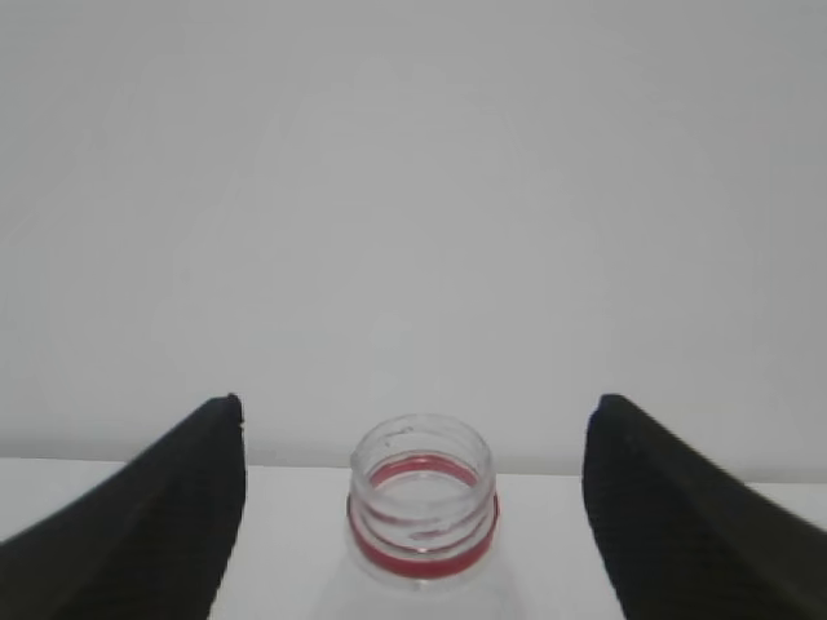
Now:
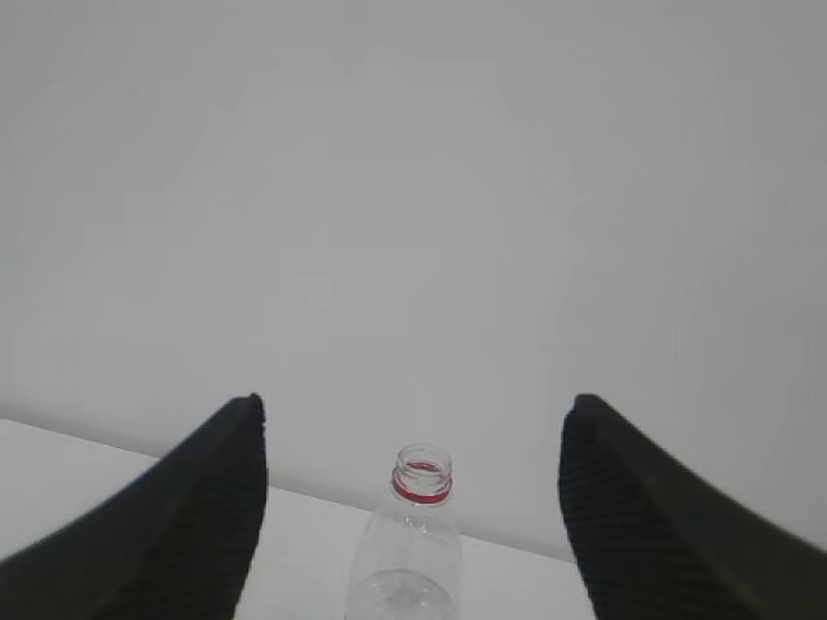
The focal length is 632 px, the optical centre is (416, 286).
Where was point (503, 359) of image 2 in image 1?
[493, 220]
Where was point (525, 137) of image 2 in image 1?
out of view
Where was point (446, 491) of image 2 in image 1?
[490, 528]
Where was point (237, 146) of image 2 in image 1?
out of view
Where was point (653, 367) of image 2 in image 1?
[726, 183]
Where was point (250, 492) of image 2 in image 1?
on the gripper
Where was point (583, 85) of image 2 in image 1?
out of view
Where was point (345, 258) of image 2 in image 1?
[209, 106]
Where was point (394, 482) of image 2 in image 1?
[356, 536]
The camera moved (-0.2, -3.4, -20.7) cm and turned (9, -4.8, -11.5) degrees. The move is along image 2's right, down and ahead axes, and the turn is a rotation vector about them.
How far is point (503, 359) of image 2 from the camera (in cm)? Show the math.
Same point in image 1: (493, 220)
Lens distortion: small
With the camera's turn undone = (493, 220) rotated by (-9, 4.8, 11.5) degrees = (549, 341)
Disparity in x = 549 - 503 = 46 px
Pixels from centre = 549 - 416 = 133 px
Depth = (focal length * move right - pixels from centre * move ahead) / disparity = (632 * (-0.2) - 133 * (-20.7)) / 46 = (-126.4 - (-2753.1)) / 46 = 2626.7 / 46 = 57.1 cm
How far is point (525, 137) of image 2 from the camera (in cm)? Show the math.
Same point in image 1: out of view, so can't triangulate
Depth by eye ~ 49.9 cm
